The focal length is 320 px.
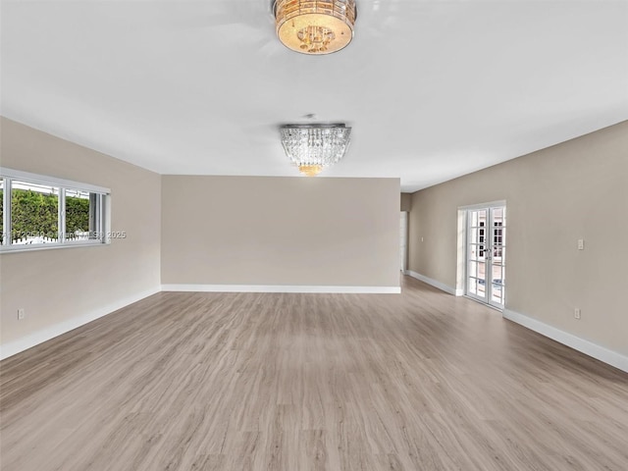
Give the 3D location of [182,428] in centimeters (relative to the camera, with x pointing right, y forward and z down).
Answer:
(-92, 225, 135)

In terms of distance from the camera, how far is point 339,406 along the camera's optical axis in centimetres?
253

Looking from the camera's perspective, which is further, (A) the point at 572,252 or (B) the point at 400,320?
(B) the point at 400,320

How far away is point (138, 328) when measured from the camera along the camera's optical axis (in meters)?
4.42

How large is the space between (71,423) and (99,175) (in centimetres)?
373

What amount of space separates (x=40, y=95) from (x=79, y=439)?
8.98 ft

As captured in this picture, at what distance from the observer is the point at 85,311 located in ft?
15.0

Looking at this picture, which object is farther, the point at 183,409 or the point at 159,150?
the point at 159,150

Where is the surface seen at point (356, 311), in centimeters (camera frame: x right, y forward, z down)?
(73, 551, 130)

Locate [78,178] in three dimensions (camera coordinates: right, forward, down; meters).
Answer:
(-3.24, 4.44, -0.79)

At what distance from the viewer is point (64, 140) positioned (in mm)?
4141

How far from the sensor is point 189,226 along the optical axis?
22.9ft

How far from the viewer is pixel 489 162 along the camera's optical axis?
5.30m

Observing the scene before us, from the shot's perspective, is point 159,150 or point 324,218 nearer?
point 159,150

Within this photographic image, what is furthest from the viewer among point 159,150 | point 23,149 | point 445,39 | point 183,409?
point 159,150

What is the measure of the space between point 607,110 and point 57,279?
247 inches

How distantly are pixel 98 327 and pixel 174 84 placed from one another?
3.61 m

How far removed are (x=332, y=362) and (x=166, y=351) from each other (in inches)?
73.2

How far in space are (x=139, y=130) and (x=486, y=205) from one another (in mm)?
5590

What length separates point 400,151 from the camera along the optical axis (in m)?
4.64

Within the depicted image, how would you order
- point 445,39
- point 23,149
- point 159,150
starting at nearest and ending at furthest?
1. point 445,39
2. point 23,149
3. point 159,150

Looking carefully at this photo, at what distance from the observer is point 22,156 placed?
3.55 metres

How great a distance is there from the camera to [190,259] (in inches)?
275
